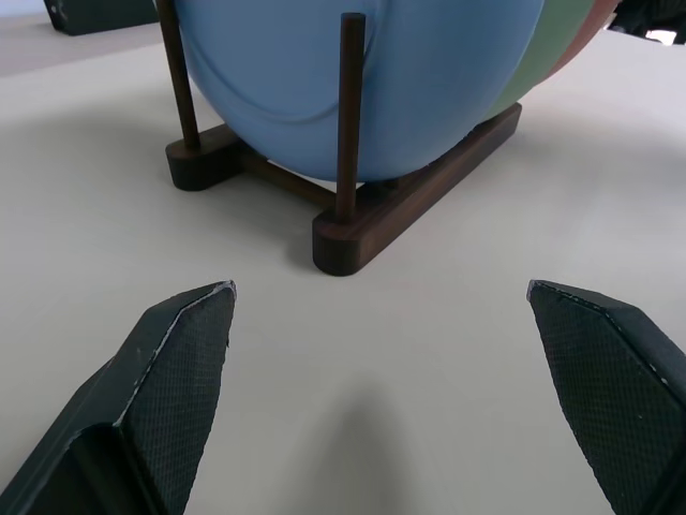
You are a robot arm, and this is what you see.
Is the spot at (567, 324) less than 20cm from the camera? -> yes
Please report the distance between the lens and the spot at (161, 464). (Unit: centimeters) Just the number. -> 6
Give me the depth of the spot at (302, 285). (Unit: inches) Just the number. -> 7
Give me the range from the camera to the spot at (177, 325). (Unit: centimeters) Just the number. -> 7
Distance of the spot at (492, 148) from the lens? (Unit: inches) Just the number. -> 11
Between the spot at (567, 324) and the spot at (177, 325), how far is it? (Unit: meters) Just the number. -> 0.08
